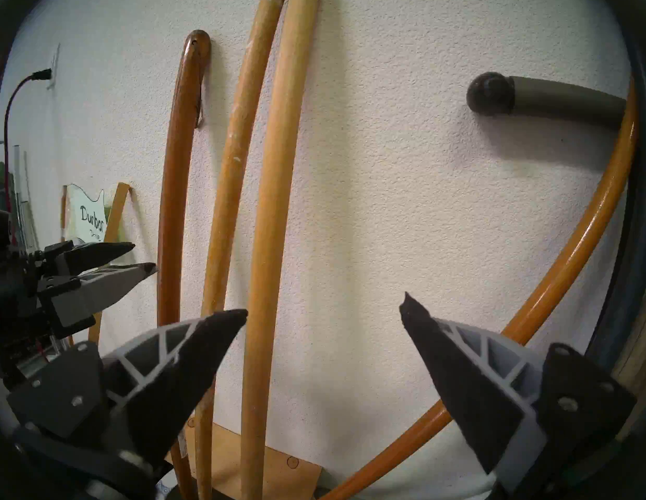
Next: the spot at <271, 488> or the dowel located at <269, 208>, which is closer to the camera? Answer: dowel located at <269, 208>
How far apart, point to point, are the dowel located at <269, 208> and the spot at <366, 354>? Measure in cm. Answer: 25.4
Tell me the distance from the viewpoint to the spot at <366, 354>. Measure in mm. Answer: 361
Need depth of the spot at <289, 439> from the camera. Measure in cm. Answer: 50.0
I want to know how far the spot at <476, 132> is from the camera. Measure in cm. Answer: 23.4
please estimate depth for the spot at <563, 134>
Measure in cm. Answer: 20.4
